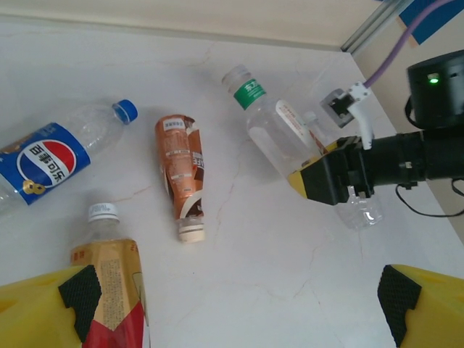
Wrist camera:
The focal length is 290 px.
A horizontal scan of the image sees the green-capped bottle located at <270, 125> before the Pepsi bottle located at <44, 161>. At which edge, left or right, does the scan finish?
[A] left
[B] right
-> [A] left
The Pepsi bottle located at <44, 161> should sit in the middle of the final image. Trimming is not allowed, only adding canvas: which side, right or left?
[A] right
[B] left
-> [B] left
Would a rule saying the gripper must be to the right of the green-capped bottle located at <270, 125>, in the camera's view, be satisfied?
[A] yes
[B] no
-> [B] no
